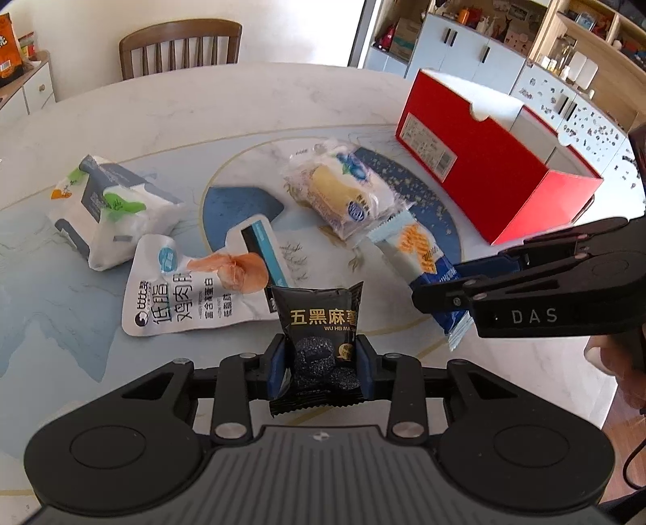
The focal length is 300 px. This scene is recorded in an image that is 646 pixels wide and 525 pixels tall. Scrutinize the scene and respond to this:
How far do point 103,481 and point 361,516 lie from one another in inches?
1.88

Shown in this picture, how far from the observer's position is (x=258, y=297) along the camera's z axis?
0.192 meters

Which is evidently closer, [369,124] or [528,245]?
[528,245]

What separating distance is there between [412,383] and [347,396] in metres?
0.063

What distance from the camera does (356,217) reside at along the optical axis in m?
0.232

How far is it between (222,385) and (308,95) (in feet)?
1.514

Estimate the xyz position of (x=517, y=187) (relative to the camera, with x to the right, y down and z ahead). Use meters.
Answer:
(0.190, -0.078, 0.238)

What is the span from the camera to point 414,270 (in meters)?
0.189

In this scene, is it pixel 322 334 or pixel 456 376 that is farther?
pixel 322 334

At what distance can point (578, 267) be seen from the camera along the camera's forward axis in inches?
3.76

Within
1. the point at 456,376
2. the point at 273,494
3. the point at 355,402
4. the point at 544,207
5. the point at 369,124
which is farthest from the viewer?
the point at 369,124

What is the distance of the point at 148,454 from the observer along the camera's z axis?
46 mm

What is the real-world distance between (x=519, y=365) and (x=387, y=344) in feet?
0.411

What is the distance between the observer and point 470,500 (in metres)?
0.036

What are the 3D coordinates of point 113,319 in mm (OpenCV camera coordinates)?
(-140, 34, 168)

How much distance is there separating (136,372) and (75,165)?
0.265 m

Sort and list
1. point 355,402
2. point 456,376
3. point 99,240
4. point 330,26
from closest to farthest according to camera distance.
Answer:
1. point 456,376
2. point 355,402
3. point 99,240
4. point 330,26

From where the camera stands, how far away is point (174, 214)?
0.680 ft

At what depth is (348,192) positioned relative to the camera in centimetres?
23.0

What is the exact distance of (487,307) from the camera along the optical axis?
117mm

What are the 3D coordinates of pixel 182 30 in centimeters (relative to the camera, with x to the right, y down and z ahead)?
(-48.7, -84.6, 73.4)

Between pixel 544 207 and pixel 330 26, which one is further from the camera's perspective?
pixel 330 26

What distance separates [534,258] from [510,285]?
0.072m
